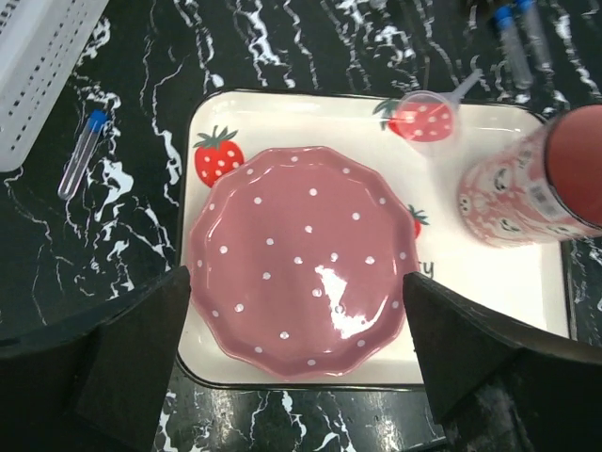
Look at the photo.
Query: I want to know how far the tray at 517,282 is from the camera. Use millimeters.
Result: 338 mm
Query: left or right for the tray at 517,282
Result: right
Query: Check the distance from my fingertips to the plate at 302,253. Use millimeters.
Result: 171 mm
Query: For the next grasp on the cup at 531,193, shift left or shift right?
Result: right
